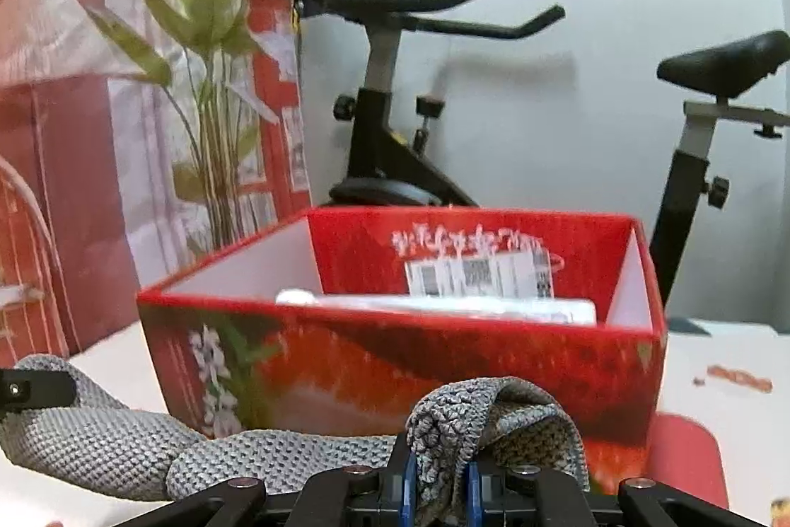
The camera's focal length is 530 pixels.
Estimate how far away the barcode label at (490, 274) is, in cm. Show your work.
True span: about 12.9 cm
Opposite edges: (406, 274), (551, 274)
Apparent span = 551 - 406 = 145 px
Distance from the camera = focal length * true span / apparent span = 530 * 12.9 / 145 = 47.2 cm
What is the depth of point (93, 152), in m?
0.493
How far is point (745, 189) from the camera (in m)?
0.996
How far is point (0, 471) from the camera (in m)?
0.312
